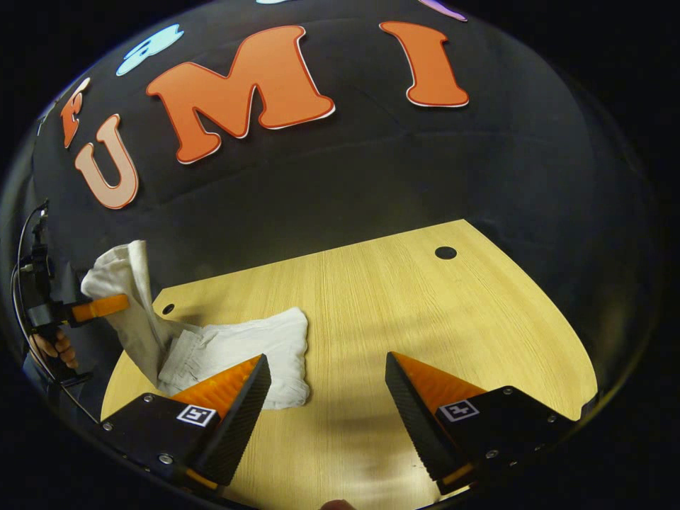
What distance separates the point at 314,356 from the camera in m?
0.361

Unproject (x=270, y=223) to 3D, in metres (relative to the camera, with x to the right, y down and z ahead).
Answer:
(-0.166, -0.087, 0.525)

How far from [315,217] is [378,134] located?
0.260 metres

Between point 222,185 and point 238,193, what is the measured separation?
0.043 meters

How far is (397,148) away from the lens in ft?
1.358

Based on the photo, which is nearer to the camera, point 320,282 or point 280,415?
point 280,415

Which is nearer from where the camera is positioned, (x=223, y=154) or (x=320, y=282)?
(x=223, y=154)

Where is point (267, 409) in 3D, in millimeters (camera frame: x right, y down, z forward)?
(-113, 289, 276)

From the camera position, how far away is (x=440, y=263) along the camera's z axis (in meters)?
0.467

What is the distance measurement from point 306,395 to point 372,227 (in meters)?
0.445

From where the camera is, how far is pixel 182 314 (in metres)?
0.549

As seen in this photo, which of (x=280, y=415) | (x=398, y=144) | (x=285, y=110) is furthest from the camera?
(x=398, y=144)

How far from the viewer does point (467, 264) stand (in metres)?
0.440

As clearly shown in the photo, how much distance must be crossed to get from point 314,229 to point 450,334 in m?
0.401

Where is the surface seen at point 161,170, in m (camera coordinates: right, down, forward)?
(-0.406, -0.230, 0.369)

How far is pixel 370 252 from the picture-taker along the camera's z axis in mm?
565

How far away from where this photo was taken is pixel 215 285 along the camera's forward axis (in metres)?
0.627

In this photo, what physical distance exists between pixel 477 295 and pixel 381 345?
210 millimetres

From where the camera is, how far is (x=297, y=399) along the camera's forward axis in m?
0.271

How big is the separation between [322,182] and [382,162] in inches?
5.43

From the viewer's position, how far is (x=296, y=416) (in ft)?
0.854

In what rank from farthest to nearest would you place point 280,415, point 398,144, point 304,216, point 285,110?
1. point 304,216
2. point 398,144
3. point 285,110
4. point 280,415

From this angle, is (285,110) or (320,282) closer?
(285,110)
